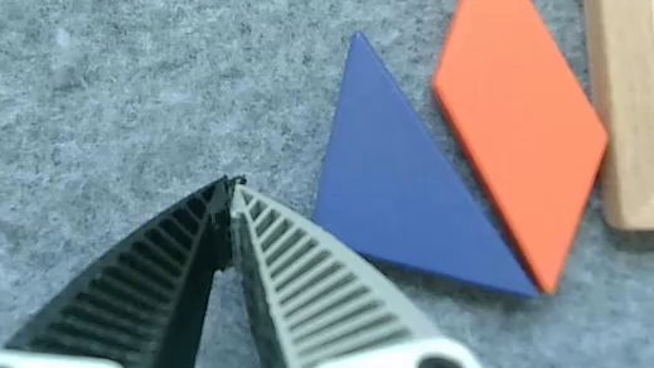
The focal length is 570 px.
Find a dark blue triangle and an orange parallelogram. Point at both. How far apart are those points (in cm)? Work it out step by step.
Dark blue triangle: pixel (395, 199), depth ≈ 11.7 cm
Orange parallelogram: pixel (532, 134), depth ≈ 11.4 cm
Offset in the image plane ≈ 3.0 cm
Depth offset = 11.7 − 11.4 = 0.3 cm
Straight-line distance = √(offset in the image plane² + depth offset²) = √(3.0² + 0.3²) = 3.0 cm
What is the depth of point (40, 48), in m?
0.140
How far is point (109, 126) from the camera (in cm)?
13.6
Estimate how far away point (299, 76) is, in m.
0.131
